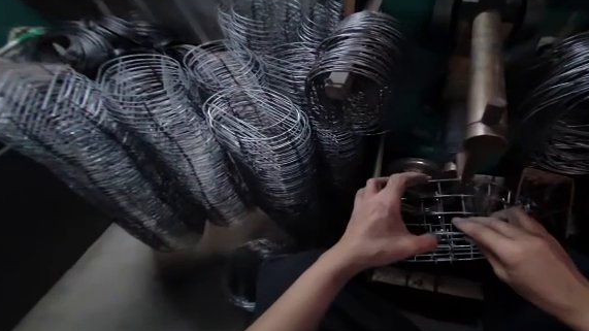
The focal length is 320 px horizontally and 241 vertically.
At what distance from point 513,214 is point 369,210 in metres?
0.151

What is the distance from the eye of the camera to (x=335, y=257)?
332mm

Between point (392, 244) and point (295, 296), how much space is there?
0.110 metres

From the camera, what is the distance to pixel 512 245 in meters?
0.265

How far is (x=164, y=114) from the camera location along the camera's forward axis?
0.732 metres

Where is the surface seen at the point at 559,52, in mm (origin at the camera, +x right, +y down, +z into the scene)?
(384, -221, 376)

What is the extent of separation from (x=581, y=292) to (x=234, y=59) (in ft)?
2.643

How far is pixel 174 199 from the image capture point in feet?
3.468

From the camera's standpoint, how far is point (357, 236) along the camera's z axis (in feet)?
1.113

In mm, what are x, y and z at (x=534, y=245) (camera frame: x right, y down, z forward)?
(214, 98, 255)

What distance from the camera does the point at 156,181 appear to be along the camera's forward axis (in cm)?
97.1

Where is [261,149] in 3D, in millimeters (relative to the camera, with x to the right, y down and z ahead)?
(-56, -43, 659)

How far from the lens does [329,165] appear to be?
85.6 centimetres

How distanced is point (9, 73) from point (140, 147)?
10.37 inches

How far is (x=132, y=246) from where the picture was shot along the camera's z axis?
1210mm

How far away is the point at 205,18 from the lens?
145.2 centimetres

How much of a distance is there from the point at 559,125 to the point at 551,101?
0.363 feet
